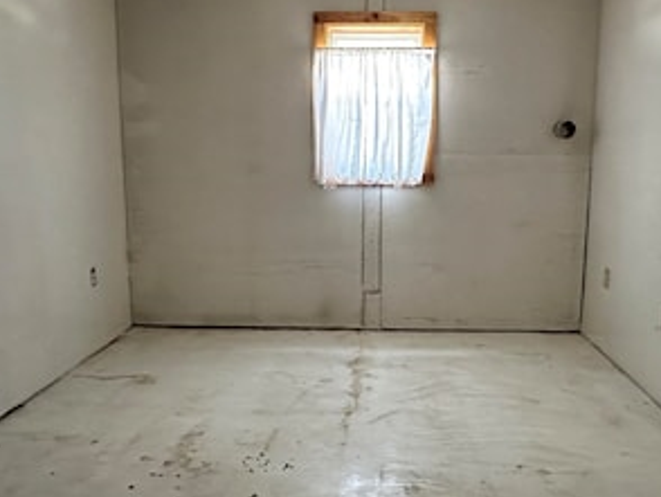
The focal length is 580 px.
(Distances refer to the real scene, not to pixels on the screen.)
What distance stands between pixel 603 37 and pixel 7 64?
3093 mm

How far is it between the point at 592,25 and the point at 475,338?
2.00 meters

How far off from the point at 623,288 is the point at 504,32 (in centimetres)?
163

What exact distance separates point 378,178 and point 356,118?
391 mm

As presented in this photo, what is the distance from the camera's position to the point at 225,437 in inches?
94.6

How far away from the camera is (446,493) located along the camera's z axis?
1.97 m

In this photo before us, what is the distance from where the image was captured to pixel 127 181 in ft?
12.4

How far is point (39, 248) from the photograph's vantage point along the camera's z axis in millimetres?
2831

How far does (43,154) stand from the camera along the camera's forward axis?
9.35 feet

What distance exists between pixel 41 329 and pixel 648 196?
297cm

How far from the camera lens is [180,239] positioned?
3809mm

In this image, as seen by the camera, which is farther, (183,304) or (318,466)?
(183,304)

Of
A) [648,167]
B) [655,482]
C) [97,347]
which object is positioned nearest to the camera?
[655,482]

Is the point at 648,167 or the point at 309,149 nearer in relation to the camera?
the point at 648,167

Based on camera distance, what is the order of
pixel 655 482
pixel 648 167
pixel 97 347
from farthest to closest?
pixel 97 347 > pixel 648 167 > pixel 655 482

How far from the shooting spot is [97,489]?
6.76ft

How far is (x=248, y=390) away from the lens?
2.87 meters

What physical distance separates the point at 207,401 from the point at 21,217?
1.18 metres

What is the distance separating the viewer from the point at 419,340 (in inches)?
141

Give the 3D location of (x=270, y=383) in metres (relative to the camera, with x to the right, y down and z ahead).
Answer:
(-0.29, 0.66, 2.94)

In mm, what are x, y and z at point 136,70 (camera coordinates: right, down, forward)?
(-1194, -1108, 3634)

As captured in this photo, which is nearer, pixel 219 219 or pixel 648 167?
pixel 648 167

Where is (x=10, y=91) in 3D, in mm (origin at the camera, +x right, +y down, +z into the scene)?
(-1386, -692, 2586)
